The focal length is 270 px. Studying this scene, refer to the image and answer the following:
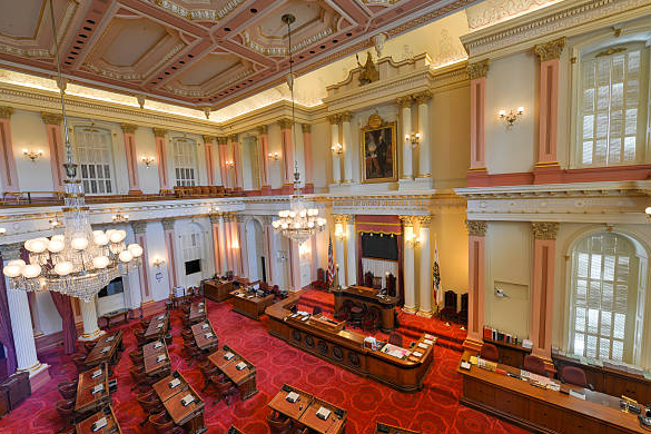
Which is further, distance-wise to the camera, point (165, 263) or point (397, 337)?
point (165, 263)

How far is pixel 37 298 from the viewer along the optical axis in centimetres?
932

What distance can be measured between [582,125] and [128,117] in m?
15.4

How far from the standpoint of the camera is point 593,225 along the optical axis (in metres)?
6.05

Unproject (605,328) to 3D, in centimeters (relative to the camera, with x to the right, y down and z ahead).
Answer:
(661, 264, 634)

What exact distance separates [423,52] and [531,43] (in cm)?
350

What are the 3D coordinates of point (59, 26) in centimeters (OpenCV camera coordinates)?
(-471, -338, 484)

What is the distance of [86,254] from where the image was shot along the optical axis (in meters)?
3.79

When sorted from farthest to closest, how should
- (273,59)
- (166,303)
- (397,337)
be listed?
1. (166,303)
2. (397,337)
3. (273,59)

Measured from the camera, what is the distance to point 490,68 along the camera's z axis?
275 inches

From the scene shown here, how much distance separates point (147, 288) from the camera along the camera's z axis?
11.8 m

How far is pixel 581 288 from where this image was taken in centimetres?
655

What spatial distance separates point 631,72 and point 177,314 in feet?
51.8

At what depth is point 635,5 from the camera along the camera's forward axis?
17.3 ft

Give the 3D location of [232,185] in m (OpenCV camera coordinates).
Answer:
(-5.15, -1.73, 14.95)

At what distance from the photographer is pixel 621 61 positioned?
5.90 metres

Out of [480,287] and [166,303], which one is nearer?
[480,287]

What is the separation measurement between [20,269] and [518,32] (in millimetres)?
10440

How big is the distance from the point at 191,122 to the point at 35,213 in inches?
307

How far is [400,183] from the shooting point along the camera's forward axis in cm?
994

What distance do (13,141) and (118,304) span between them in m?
6.82

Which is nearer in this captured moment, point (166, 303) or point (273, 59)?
point (273, 59)

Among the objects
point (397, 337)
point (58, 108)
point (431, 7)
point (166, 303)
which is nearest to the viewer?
point (431, 7)
